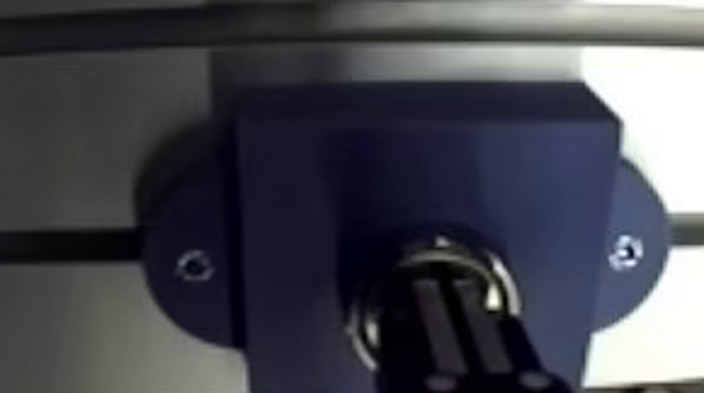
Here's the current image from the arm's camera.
Q1. What's the distance from my viewpoint to the point at x=192, y=134 (centimetres)?
A1. ~19.6 centimeters

Q2. How far into the scene is the point at x=171, y=57, counting from the camera (centimetres)?
A2. ~18.8 centimeters

Q3. What depth does the camera see the point at x=491, y=141 at (centimetres)?
A3. ~17.5 centimeters

Q4. Can you tell how far the point at x=294, y=139 is from the camera (centimetres)?
A4. ~17.1 centimeters

Q5. What distance is the point at x=676, y=10 from the camera at (centimetres)?
A5. ~20.0 centimeters

Q6. Along the viewing direction, how far away is the point at x=185, y=234 (centimetres)?
A6. ~19.5 centimeters

Q7. depth from camera for the point at x=234, y=234
(in centimetres)
A7. ~18.9 centimeters

Q8. If you stretched a string from the point at x=185, y=234 straight to the point at x=294, y=139, how long would it be (centimetres)?
A8. ~3.9 centimeters

